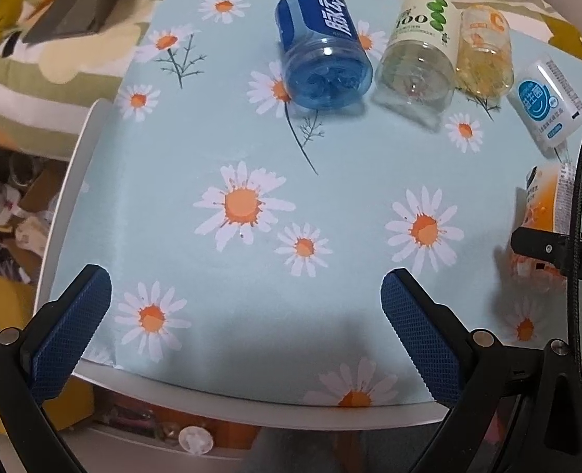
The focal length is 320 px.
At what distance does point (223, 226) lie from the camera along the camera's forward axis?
216 mm

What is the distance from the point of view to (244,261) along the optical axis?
0.695 feet

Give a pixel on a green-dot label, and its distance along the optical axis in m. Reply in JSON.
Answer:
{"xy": [421, 22], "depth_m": 0.195}

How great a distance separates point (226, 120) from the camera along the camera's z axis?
0.234 m

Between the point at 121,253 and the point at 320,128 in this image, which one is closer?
the point at 121,253

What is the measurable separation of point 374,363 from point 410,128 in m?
0.181

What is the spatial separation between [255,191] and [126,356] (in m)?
0.150

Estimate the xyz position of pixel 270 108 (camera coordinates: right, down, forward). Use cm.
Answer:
(-1.5, -10.0, 23.8)

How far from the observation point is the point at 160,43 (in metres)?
0.249

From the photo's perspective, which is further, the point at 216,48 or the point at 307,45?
the point at 216,48

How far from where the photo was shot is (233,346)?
19.9cm

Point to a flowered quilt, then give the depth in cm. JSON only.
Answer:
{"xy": [42, 15], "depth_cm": 47.0}

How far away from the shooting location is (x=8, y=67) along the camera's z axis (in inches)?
17.53

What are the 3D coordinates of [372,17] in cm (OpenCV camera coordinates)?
(9.3, -21.8, 26.7)

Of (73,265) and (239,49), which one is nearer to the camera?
(73,265)

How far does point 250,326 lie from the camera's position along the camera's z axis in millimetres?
202

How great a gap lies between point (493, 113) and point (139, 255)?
0.332m

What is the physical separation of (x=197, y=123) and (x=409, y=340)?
0.214 meters

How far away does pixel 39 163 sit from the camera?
72.0 cm
